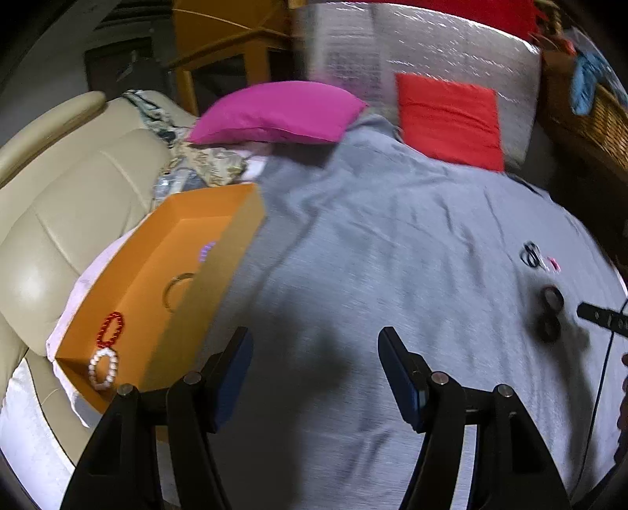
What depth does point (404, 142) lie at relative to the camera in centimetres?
66.4

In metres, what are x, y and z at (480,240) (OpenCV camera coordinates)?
(0.261, -0.046, 0.310)

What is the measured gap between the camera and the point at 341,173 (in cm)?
49.5

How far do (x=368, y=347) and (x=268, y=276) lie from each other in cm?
14.2

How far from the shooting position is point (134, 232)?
1.036 ft

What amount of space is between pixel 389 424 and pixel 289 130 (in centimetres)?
47.8

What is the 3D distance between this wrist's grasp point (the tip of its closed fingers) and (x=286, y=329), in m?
0.115

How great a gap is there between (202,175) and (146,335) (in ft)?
1.368

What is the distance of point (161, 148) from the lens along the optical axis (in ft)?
1.801

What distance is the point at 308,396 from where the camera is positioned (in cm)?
19.0

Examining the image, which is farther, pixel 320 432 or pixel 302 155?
pixel 302 155

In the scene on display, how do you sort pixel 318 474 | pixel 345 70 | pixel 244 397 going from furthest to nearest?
pixel 345 70 > pixel 244 397 > pixel 318 474

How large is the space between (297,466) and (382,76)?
109.2cm

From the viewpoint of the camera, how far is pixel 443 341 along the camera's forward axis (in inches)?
8.43

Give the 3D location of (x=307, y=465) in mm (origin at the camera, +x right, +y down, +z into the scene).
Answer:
(-5, 159, 148)

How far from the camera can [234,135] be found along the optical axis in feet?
1.545

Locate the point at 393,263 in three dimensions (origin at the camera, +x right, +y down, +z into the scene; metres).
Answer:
(0.103, -0.008, 0.296)

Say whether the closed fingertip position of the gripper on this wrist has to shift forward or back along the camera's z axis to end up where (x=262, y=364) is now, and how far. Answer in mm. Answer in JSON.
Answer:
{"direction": "forward", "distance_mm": 84}

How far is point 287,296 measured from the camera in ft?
0.877

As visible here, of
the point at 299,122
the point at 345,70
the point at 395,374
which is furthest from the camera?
the point at 345,70

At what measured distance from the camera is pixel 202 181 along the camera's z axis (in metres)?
0.522

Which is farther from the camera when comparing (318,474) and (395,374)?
(318,474)

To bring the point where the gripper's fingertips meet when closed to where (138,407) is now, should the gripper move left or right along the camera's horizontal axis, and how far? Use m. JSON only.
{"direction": "left", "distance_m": 0.059}

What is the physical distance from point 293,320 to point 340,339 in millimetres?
53

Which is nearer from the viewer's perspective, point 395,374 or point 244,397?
point 395,374

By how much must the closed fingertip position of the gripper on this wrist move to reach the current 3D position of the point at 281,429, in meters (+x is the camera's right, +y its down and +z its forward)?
(-0.027, 0.101, 0.041)

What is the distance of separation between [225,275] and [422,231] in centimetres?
28.3
